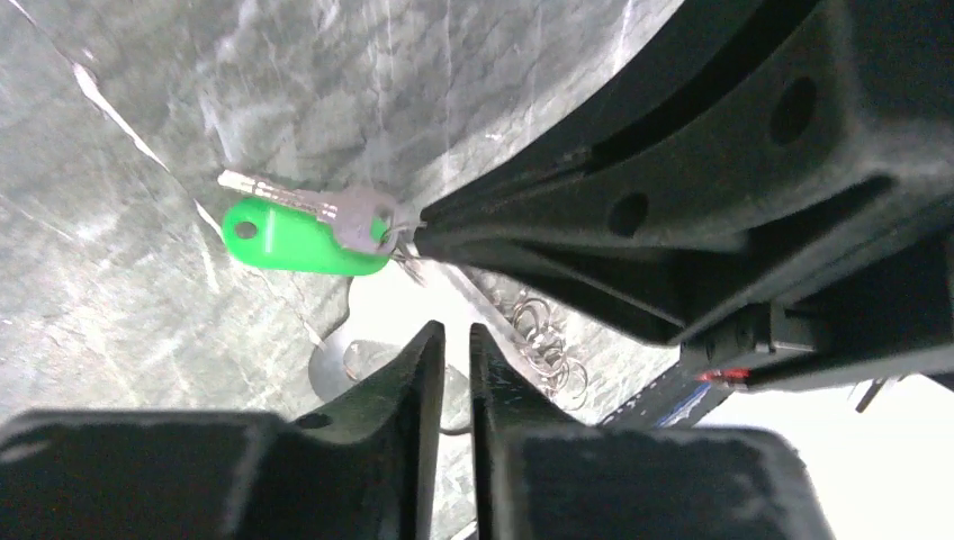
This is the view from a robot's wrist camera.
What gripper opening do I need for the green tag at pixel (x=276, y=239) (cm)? Approximately 1.6 centimetres.
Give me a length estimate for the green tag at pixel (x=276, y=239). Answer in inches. Approximately 1.8 inches.
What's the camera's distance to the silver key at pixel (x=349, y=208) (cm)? Approximately 14.7 centimetres.
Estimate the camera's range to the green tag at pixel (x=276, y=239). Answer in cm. Approximately 13.2 centimetres.
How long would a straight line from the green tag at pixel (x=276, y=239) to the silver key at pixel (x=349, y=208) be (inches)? Approximately 1.0 inches.
